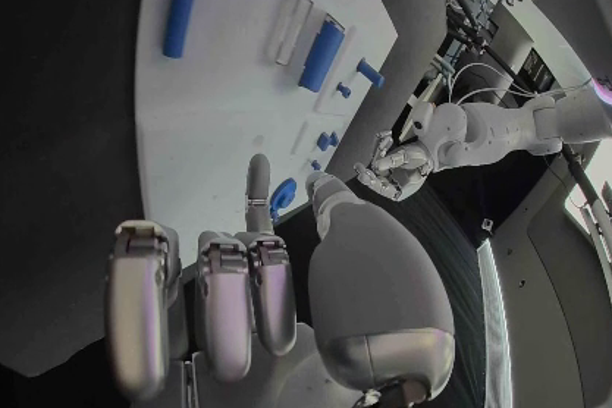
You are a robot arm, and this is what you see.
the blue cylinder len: 6.2 centimetres
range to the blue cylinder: 16.8 centimetres
